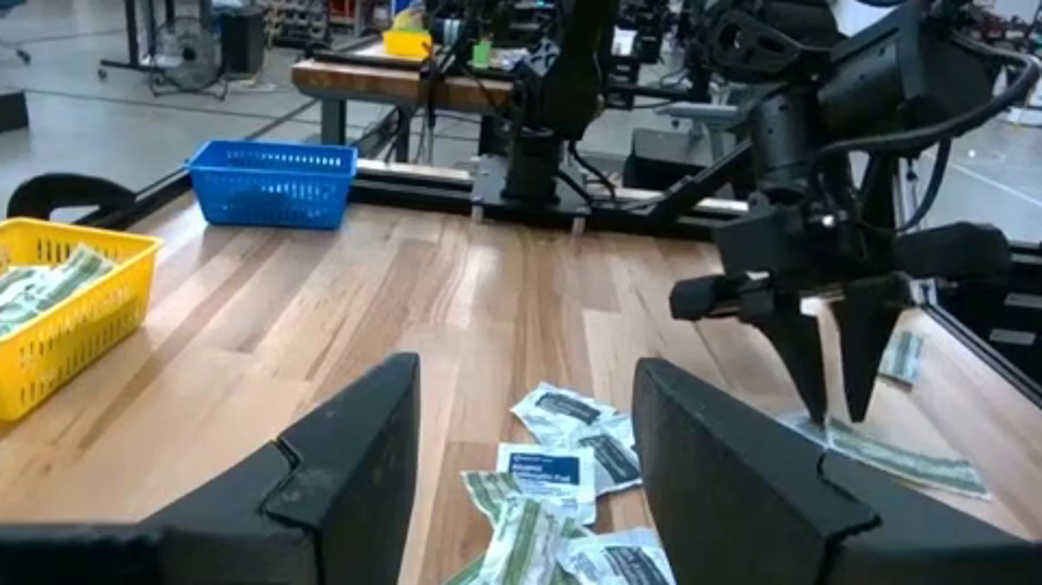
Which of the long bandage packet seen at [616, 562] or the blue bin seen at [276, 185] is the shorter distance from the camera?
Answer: The long bandage packet
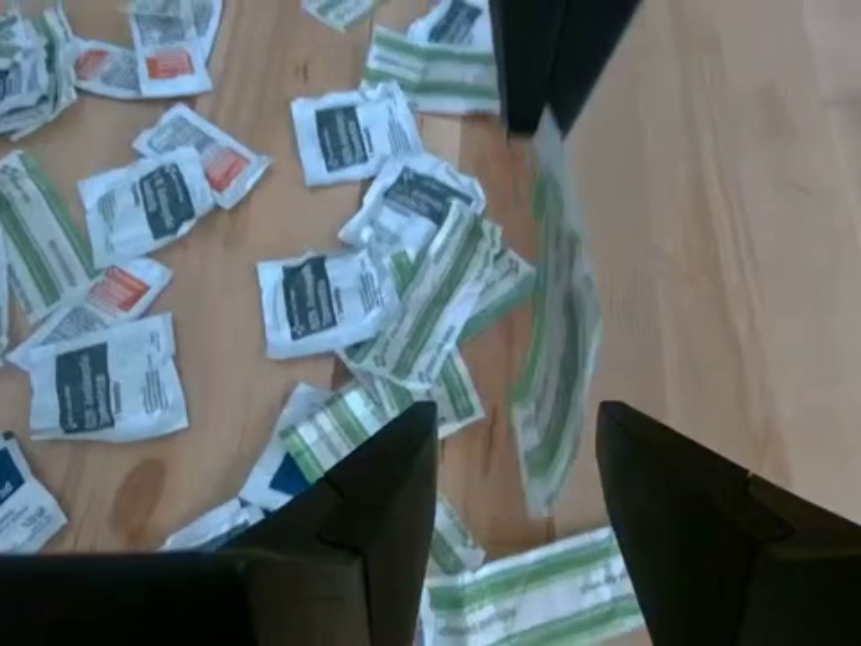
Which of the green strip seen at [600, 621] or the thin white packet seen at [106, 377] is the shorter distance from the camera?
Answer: The green strip
